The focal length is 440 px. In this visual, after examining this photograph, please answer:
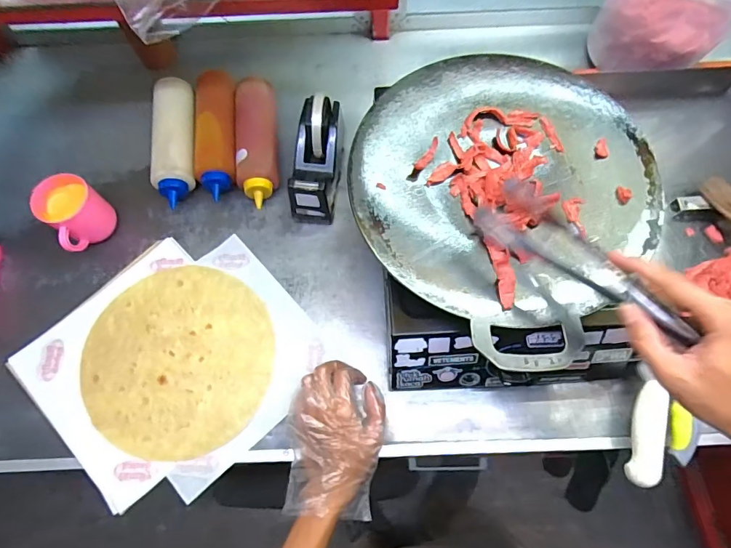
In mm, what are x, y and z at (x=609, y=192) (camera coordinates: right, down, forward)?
(271, -91, 485)

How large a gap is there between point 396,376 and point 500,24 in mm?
649

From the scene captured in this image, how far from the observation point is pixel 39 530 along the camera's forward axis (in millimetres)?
1266

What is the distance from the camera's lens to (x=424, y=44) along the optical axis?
2.474 feet

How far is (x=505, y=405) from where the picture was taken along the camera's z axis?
555 mm

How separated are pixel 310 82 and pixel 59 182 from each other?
1.333 feet

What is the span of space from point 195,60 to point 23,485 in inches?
49.76

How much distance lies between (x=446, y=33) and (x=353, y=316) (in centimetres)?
53.4

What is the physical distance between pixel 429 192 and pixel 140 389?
440mm

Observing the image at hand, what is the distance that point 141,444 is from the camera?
0.543m

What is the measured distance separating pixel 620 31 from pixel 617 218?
348 millimetres

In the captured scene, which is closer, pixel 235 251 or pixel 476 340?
pixel 476 340

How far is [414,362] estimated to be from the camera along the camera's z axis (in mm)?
495

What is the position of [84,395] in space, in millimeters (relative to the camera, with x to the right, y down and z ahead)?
(-362, 156, 562)

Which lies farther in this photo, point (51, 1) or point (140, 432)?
point (140, 432)

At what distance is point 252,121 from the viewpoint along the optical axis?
25.18 inches

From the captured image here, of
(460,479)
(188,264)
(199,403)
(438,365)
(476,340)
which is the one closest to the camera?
(476,340)

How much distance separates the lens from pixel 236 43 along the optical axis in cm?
82.4

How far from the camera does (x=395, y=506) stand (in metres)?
1.273

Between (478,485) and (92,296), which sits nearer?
(92,296)

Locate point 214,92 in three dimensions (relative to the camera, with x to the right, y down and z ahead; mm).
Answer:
(-230, -276, 663)

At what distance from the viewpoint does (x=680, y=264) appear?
1.867ft

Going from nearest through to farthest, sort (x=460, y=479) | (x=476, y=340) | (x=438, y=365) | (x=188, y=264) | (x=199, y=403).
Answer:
1. (x=476, y=340)
2. (x=438, y=365)
3. (x=199, y=403)
4. (x=188, y=264)
5. (x=460, y=479)
